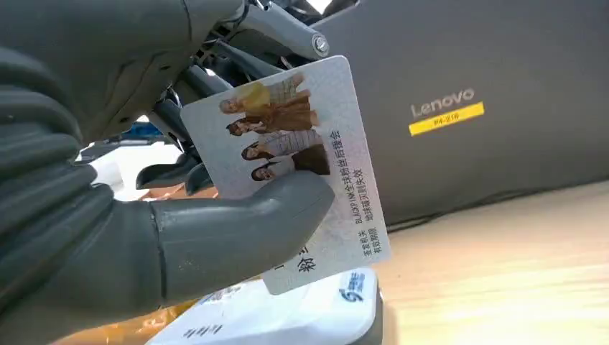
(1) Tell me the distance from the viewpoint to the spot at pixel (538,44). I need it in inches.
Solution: 12
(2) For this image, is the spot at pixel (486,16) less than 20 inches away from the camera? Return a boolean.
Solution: True
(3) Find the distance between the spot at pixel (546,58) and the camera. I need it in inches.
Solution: 12
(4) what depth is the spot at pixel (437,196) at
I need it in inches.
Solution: 15
